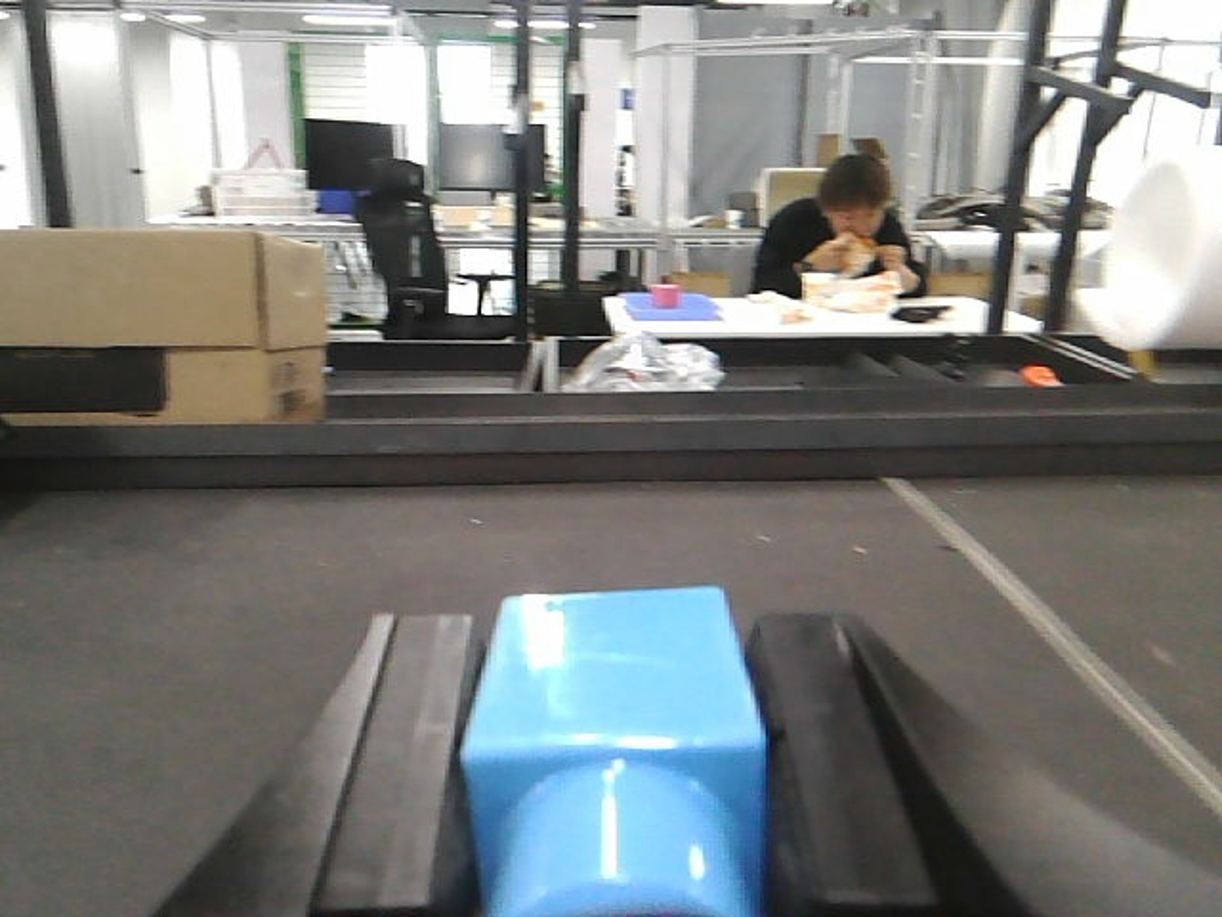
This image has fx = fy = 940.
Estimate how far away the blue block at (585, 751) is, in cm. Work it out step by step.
True size ≈ 2.7 cm
Edges: (461, 751), (764, 751)
Size in pixels = 764 - 461 = 303 px
Distance from the camera = focal length * true size / size in pixels = 940 * 2.7 / 303 = 8.4 cm
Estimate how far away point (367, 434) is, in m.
1.053
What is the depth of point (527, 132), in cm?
187.2
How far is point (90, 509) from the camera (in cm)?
101.0
